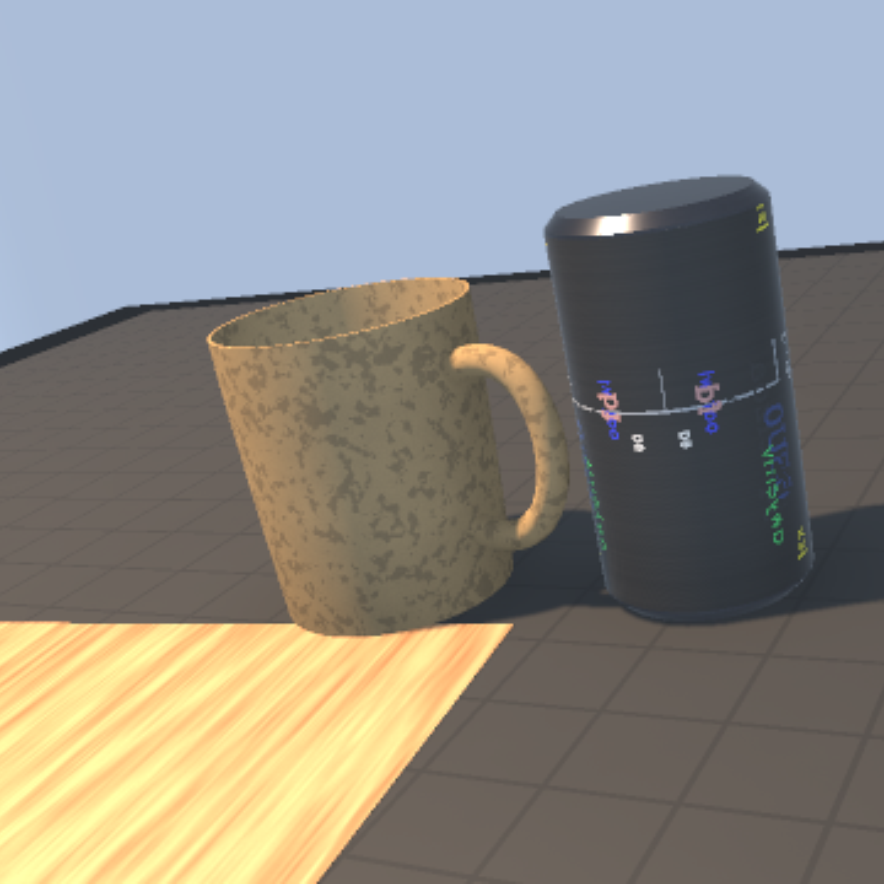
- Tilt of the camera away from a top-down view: 73 degrees
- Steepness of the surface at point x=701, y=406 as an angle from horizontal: 90 degrees
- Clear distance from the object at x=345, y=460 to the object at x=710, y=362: 0.5 cm
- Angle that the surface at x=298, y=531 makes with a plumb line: 3 degrees
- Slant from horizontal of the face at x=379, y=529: 87 degrees
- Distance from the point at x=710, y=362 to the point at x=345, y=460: 11.5 cm
